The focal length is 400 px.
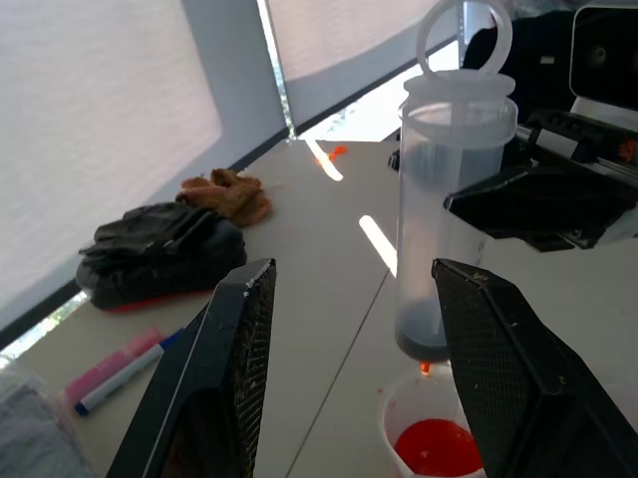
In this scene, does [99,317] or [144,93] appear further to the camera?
[144,93]

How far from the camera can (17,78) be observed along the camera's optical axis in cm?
61.1

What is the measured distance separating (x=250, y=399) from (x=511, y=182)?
124 mm

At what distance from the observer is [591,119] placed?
178 mm

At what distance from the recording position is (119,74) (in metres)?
0.75

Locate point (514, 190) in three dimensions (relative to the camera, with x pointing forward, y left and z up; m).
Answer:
(0.148, -0.074, 0.019)

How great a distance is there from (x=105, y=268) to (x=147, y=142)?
40.5 cm

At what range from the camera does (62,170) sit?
2.259 feet

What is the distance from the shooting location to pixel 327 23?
123.3 cm

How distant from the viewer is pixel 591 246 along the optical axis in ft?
0.57

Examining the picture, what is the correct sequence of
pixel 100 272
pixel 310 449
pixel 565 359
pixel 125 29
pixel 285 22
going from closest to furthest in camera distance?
pixel 565 359
pixel 310 449
pixel 100 272
pixel 125 29
pixel 285 22

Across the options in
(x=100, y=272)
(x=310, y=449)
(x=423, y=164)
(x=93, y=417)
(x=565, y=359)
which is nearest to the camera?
(x=565, y=359)

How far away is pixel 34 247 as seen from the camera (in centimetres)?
66.8

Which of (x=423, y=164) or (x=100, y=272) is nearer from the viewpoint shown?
(x=423, y=164)

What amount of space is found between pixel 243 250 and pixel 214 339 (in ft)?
1.65

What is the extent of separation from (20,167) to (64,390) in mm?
411

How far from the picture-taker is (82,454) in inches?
12.22

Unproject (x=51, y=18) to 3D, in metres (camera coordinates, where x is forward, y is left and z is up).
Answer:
(0.635, 0.434, 0.363)

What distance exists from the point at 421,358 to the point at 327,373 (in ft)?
0.66

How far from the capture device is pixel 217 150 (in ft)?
3.27

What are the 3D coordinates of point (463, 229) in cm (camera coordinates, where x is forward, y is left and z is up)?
(16.7, -6.1, 0.5)

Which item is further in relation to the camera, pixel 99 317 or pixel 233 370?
pixel 99 317
